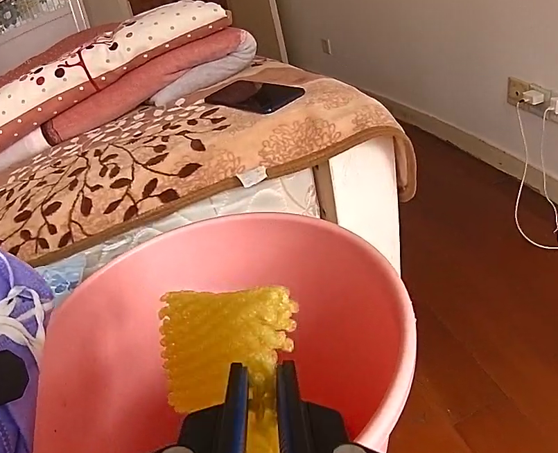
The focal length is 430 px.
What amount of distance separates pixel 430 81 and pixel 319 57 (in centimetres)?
97.3

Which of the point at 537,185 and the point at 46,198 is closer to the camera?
the point at 46,198

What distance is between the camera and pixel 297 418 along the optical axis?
89 millimetres

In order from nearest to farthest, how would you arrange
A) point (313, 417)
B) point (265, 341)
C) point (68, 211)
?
point (313, 417), point (265, 341), point (68, 211)

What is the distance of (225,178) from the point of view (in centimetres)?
48.4

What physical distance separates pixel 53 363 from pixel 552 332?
0.859 meters

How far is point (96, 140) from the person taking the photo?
23.90 inches

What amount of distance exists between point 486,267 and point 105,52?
898 mm

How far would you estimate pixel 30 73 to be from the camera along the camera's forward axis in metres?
0.584

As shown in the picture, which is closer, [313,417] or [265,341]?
[313,417]

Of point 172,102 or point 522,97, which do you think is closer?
point 172,102

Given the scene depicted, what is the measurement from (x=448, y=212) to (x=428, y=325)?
16.90 inches

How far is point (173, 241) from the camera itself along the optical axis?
0.981 ft

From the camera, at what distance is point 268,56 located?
2.762m

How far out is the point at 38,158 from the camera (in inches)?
24.22

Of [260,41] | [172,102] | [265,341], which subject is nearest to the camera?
[265,341]

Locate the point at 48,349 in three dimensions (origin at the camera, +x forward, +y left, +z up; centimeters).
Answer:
(23.3, 14.5, -7.5)

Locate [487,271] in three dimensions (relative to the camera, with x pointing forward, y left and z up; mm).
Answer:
(905, -484, -94)

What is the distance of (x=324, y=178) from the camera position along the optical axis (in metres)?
0.546

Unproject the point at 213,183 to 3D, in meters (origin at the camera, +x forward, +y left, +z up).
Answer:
(0.481, 0.073, 0.049)

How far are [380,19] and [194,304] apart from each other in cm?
180.4

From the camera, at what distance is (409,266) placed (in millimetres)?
975

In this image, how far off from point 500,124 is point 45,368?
1389 millimetres
